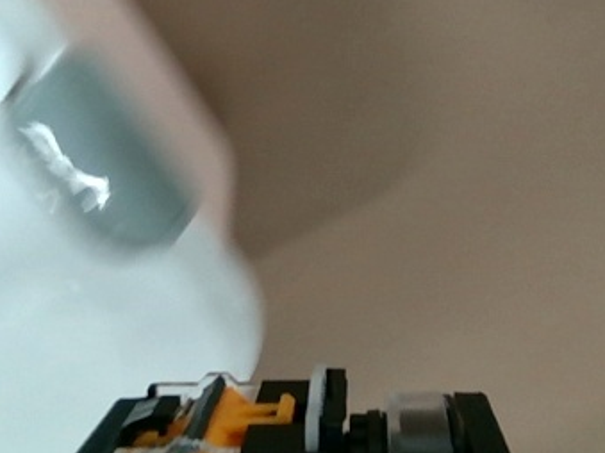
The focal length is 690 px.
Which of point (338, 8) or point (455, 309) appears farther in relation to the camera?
point (455, 309)

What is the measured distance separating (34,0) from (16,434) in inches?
6.87

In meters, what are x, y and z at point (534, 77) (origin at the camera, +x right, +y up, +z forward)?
(0.122, 0.078, 0.352)

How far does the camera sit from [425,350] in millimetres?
454

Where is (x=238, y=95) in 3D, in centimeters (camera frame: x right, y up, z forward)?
(-3.4, 7.0, 36.5)

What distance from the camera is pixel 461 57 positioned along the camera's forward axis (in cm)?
34.8

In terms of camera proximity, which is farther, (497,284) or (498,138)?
(497,284)

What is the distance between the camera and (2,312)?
25.3cm

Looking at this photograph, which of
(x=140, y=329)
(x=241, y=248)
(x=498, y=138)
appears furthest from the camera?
(x=241, y=248)

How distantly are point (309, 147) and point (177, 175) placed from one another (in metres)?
0.15

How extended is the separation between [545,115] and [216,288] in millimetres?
212

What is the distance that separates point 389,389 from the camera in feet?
1.55

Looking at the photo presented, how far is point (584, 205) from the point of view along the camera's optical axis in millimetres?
393

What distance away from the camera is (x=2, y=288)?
247mm

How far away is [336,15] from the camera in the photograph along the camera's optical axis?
340 mm

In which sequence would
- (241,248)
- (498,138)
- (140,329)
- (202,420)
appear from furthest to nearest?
(241,248)
(498,138)
(140,329)
(202,420)

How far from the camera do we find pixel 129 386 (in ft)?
0.89

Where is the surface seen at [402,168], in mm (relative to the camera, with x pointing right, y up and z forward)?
(56, 33, 385)

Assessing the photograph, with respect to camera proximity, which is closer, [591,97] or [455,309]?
[591,97]

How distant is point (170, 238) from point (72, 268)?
0.04m

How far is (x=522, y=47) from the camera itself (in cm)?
34.4

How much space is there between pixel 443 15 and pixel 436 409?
0.25 metres

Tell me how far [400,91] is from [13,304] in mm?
212
